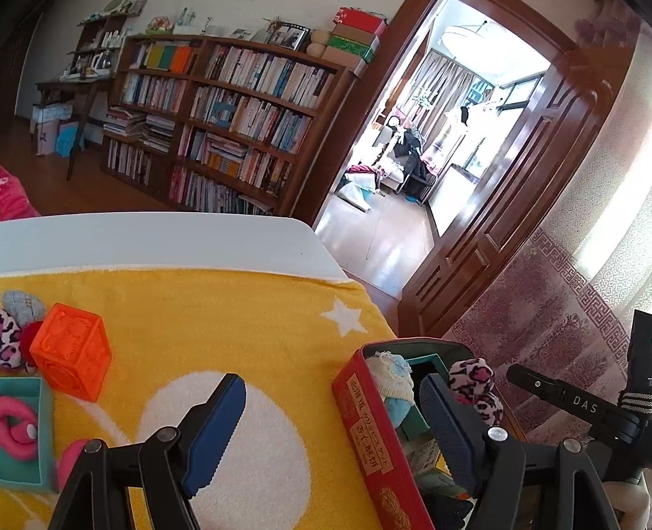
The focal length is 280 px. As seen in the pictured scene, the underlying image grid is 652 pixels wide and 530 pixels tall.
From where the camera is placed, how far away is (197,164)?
1.465 meters

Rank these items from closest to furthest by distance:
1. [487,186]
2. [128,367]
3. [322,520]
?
[322,520] < [128,367] < [487,186]

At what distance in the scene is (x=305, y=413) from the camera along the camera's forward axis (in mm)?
227

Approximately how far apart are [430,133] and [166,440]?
5.078 metres

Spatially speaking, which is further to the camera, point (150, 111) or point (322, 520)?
point (150, 111)

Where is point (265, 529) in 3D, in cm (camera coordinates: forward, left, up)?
(12.8, 4.5, -18.2)

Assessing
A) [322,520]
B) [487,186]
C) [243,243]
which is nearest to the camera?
[322,520]

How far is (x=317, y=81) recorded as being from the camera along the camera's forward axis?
45.28 inches

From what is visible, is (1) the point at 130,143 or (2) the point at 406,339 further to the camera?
(1) the point at 130,143

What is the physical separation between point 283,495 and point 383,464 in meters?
0.083

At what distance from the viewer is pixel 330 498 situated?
0.165 m

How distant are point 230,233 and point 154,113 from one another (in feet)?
5.278

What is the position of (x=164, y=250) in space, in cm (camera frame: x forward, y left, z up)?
(33.5, 21.7, 2.6)

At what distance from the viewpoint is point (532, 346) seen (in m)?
0.501

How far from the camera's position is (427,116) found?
13.470 feet

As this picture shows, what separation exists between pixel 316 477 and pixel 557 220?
0.844 meters

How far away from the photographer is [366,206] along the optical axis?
3.037m

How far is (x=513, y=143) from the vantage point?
44.36 inches

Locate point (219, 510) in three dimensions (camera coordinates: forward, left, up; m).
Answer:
(0.129, 0.078, -0.167)

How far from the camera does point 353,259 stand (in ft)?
6.785

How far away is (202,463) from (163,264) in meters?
0.309

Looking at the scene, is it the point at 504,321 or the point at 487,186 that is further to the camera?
the point at 487,186

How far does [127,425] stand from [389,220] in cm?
321.8
